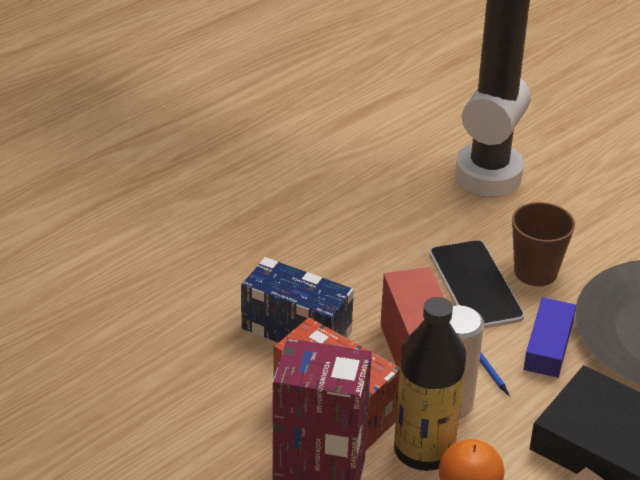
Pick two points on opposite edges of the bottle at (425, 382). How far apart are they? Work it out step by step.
Actual size ≈ 6.7 cm
Opposite edges: (399, 380), (462, 386)
Size in pixels = √((462 − 399)² + (386 − 380)²) = 63 px
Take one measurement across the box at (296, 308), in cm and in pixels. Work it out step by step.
Actual size ≈ 14.1 cm
Opposite edges: (241, 288), (351, 328)
Size in pixels = √((351 − 241)² + (328 − 288)²) = 117 px
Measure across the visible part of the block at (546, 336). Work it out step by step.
Actual size ≈ 4.3 cm
Opposite edges: (532, 332), (567, 342)
Size in pixels = √((567 − 532)² + (342 − 332)²) = 36 px
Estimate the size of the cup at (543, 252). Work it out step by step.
Actual size ≈ 10.5 cm
Opposite edges: (543, 202), (543, 285)
Size in pixels = 285 − 202 = 83 px
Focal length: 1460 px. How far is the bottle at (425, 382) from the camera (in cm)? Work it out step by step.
Depth = focal length × actual size ÷ size in pixels = 1460 × 6.7 ÷ 63 = 155.3 cm
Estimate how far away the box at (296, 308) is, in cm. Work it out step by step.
Depth = focal length × actual size ÷ size in pixels = 1460 × 14.1 ÷ 117 = 175.9 cm
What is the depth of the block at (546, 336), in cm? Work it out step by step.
Depth = focal length × actual size ÷ size in pixels = 1460 × 4.3 ÷ 36 = 174.4 cm
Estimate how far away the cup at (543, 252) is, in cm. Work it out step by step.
Depth = focal length × actual size ÷ size in pixels = 1460 × 10.5 ÷ 83 = 184.7 cm
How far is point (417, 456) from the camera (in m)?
1.596
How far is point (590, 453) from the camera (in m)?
1.578
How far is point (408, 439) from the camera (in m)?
1.587
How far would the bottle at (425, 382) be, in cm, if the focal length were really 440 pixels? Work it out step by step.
Depth = focal length × actual size ÷ size in pixels = 440 × 6.7 ÷ 63 = 46.8 cm
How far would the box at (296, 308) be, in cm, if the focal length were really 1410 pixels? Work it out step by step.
Depth = focal length × actual size ÷ size in pixels = 1410 × 14.1 ÷ 117 = 169.9 cm
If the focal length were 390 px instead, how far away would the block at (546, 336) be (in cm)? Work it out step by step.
Depth = focal length × actual size ÷ size in pixels = 390 × 4.3 ÷ 36 = 46.6 cm
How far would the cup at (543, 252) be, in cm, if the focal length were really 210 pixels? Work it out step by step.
Depth = focal length × actual size ÷ size in pixels = 210 × 10.5 ÷ 83 = 26.6 cm
